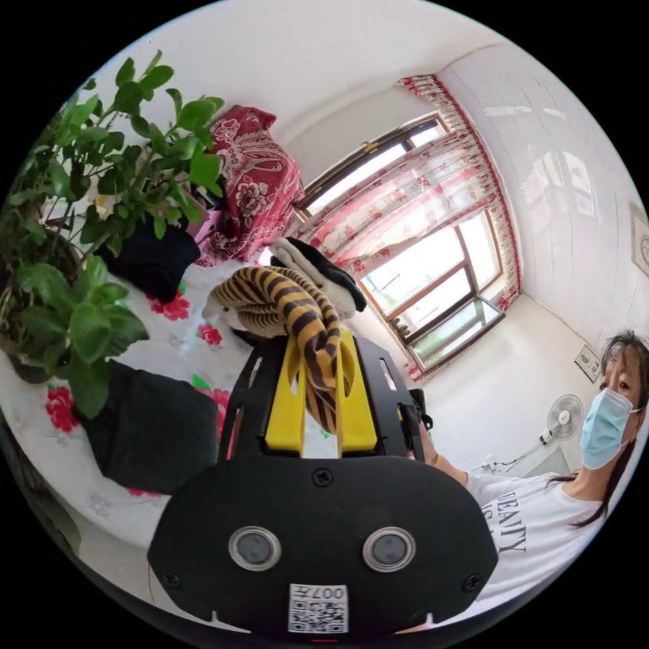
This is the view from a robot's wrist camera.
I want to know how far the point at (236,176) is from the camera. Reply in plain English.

That's 0.57 m.

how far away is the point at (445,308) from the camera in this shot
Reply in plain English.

The point at (445,308) sits about 2.52 m away.

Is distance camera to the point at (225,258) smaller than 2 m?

yes

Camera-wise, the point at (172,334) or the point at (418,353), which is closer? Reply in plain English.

The point at (172,334) is nearer.

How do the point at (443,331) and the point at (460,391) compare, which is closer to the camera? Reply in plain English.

The point at (460,391) is closer to the camera.

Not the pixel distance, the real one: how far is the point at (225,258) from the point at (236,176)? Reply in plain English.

Roughly 0.39 m.

